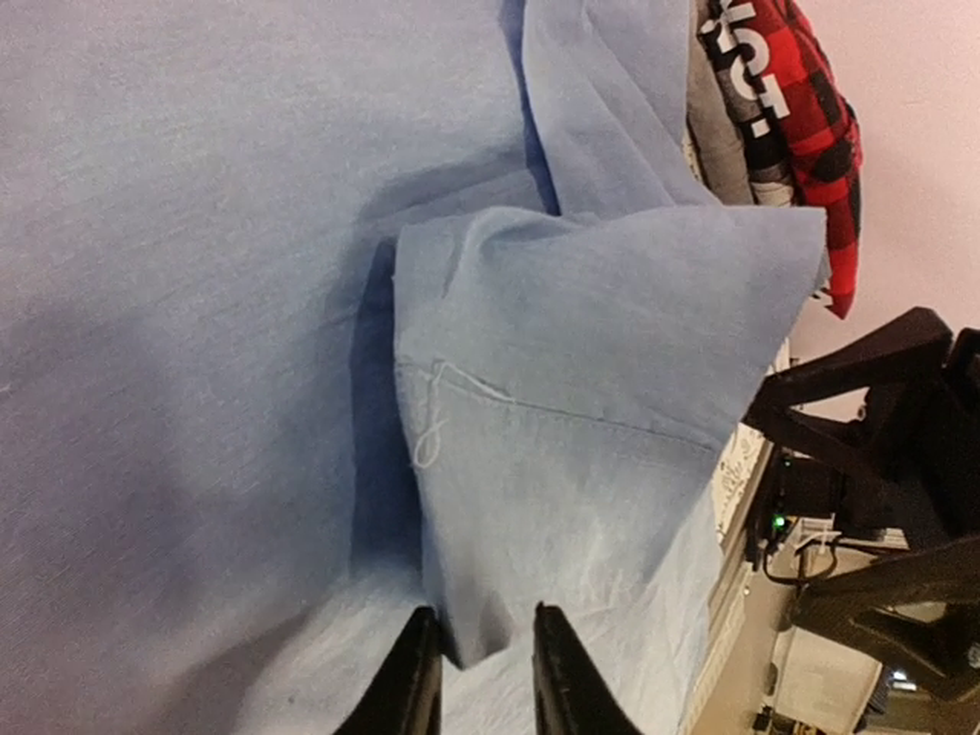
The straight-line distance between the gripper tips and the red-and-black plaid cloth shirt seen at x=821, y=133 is 36.0 centimetres.
